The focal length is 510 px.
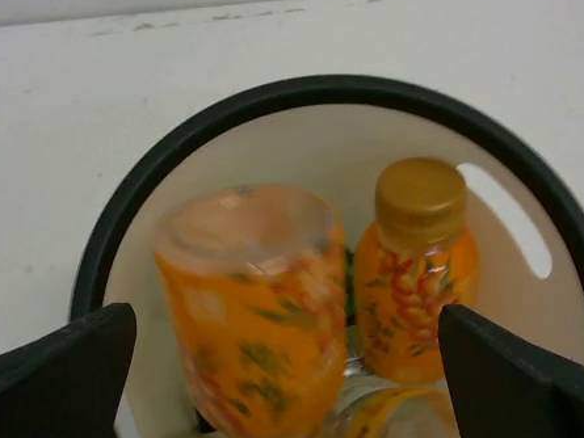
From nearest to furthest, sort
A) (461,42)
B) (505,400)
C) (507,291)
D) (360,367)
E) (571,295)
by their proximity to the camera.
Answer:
1. (505,400)
2. (571,295)
3. (507,291)
4. (360,367)
5. (461,42)

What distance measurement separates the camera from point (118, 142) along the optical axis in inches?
18.16

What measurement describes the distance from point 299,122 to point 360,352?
0.425 feet

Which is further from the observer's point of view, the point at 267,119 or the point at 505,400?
the point at 267,119

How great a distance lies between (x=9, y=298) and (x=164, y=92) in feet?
0.727

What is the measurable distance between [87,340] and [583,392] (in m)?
0.103

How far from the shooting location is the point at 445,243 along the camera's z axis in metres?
0.220

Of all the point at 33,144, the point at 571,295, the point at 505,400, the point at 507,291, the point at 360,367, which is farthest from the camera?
the point at 33,144

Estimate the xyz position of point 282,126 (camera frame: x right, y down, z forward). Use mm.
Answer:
(-4, -37, 212)

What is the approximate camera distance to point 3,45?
0.491 m

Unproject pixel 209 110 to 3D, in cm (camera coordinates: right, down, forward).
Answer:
(-3.1, -4.0, 19.5)

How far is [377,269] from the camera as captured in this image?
9.22 inches

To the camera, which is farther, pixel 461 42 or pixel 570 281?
pixel 461 42

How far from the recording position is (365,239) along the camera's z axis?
0.803ft

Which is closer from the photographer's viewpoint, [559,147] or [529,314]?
[529,314]

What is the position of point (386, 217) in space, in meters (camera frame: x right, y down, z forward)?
(0.041, -0.001, 0.222)

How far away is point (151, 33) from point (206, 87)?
0.080m

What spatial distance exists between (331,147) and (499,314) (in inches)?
4.24

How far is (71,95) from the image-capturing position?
18.74 inches

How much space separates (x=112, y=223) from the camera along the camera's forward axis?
17.8 centimetres

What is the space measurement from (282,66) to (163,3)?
130mm

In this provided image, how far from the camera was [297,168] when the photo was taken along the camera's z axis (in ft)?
0.775

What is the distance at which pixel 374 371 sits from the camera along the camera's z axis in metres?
0.266
